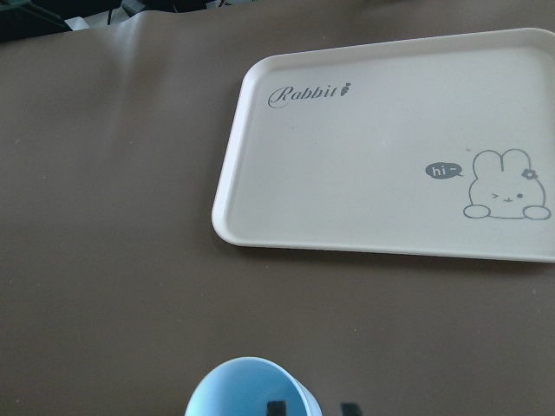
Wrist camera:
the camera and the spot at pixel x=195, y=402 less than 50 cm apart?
Yes.
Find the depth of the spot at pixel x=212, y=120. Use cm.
Roughly 44.4 cm.
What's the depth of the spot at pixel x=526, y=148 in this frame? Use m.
Roughly 0.325 m.
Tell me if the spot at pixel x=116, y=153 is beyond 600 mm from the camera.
No.
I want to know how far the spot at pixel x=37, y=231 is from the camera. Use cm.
Roughly 45.1 cm.
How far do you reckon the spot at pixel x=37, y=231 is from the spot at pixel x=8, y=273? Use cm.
Roughly 5.3 cm.
